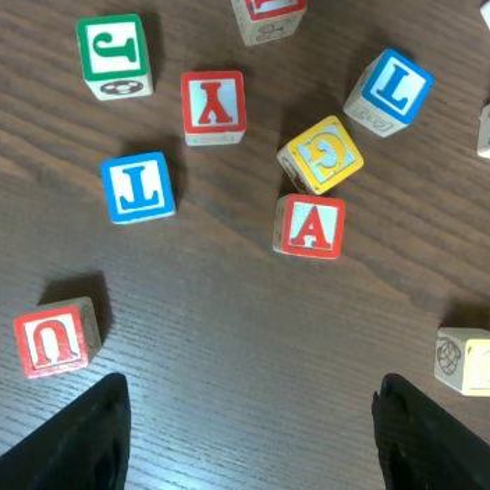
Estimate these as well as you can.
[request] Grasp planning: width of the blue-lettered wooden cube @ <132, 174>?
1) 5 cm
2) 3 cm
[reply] 2
